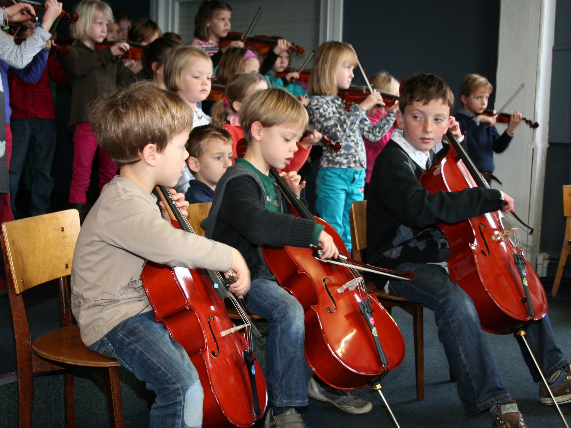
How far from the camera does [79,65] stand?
11.0 feet

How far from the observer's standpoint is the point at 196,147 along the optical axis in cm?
244

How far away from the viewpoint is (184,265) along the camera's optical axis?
4.11 ft

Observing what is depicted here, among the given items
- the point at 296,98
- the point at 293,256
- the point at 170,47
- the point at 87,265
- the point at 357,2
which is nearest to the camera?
the point at 87,265

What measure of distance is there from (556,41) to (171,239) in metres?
3.82

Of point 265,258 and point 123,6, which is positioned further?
point 123,6

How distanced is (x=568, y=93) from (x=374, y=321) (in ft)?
10.7

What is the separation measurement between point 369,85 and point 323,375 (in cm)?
256

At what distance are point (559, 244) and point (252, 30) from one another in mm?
3421

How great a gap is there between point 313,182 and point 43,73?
8.35 feet

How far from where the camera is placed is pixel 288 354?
1.56 m

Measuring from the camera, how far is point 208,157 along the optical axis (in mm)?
2438

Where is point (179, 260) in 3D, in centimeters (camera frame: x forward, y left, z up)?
(124, 24, -11)

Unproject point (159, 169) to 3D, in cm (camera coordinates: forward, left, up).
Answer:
(140, 33, 12)

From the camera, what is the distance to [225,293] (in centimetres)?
137

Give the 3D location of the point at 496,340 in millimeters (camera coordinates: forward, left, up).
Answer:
(2668, -1039, -624)

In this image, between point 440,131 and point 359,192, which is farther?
point 359,192

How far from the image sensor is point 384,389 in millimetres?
2137

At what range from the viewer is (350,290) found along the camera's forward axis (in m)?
1.57

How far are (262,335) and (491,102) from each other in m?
3.31

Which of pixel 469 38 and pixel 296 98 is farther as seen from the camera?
pixel 469 38

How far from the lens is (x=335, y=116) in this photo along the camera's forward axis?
328cm

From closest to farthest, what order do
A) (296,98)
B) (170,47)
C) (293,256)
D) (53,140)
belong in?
1. (293,256)
2. (296,98)
3. (170,47)
4. (53,140)
